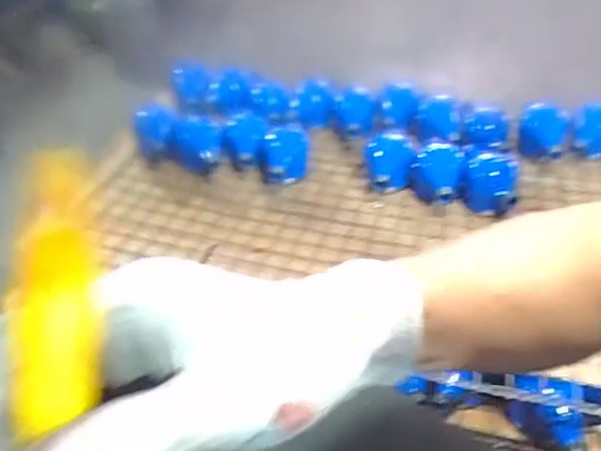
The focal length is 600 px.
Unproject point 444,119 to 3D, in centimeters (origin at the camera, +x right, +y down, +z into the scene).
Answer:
(25.2, -18.6, 105.5)

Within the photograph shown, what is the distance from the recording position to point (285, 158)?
1066 millimetres

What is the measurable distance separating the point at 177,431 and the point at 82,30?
1.836 meters

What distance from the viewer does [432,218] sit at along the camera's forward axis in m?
0.929

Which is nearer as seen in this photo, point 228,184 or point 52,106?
point 228,184

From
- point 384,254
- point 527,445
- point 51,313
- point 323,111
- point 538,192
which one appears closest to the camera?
point 51,313

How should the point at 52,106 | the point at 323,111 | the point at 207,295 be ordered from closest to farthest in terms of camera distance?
the point at 207,295, the point at 323,111, the point at 52,106

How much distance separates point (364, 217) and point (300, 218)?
0.100 metres

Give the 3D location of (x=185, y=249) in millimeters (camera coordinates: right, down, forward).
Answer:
(-170, 35, 885)

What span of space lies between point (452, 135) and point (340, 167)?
0.201m

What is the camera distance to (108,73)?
173.8cm

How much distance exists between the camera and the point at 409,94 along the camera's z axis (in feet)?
3.708

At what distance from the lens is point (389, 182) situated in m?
0.934

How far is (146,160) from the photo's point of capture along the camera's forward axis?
3.350 ft

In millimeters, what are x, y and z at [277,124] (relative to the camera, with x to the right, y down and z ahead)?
(-42, -182, 1089)

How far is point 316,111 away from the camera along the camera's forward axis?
1186 mm

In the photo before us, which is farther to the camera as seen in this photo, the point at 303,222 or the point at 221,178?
the point at 221,178

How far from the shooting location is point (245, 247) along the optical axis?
891mm

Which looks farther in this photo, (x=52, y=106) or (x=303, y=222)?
(x=52, y=106)

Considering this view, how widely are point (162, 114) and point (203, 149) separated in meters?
0.099

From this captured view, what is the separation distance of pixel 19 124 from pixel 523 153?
124.6cm

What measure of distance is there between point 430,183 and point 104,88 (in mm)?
1113

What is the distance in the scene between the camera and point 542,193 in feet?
3.174
